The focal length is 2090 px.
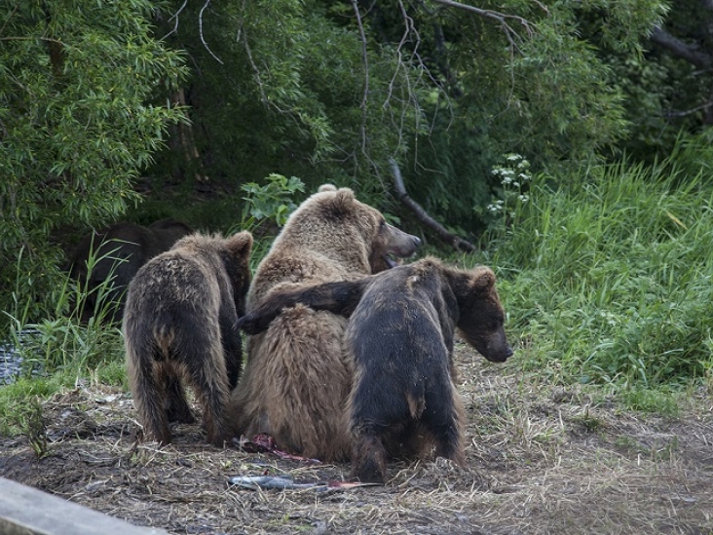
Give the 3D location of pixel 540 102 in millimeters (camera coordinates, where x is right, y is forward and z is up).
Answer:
(1759, 20048, 1577)

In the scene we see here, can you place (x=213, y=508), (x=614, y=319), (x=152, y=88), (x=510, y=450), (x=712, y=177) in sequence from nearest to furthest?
1. (x=213, y=508)
2. (x=510, y=450)
3. (x=614, y=319)
4. (x=152, y=88)
5. (x=712, y=177)

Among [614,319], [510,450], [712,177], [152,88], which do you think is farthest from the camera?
[712,177]

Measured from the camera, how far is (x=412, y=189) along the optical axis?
2353 cm

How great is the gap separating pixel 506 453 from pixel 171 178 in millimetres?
11807

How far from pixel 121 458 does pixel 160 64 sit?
6288 millimetres

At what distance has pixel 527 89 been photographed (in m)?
20.3

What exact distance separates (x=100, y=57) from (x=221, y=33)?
4112 millimetres

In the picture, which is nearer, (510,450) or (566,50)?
(510,450)

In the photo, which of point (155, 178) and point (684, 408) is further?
point (155, 178)

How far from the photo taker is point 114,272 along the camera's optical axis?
18.4 m

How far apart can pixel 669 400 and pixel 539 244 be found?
623cm

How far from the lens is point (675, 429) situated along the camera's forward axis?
12.6 m

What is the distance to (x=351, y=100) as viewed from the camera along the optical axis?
68.7 ft

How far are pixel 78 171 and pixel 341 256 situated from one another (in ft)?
9.92

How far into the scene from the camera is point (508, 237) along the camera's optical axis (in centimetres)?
2049

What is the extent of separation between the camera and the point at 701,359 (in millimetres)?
14761

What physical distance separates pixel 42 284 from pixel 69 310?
5.39 feet

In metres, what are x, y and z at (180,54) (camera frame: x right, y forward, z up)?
(-1.64, 19.51, 1.99)

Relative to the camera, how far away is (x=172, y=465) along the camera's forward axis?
9.91 m

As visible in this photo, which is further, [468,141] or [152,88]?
[468,141]

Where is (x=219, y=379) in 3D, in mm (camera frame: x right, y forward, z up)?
(-705, 10788, -577)

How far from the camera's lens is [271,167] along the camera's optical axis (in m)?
20.6
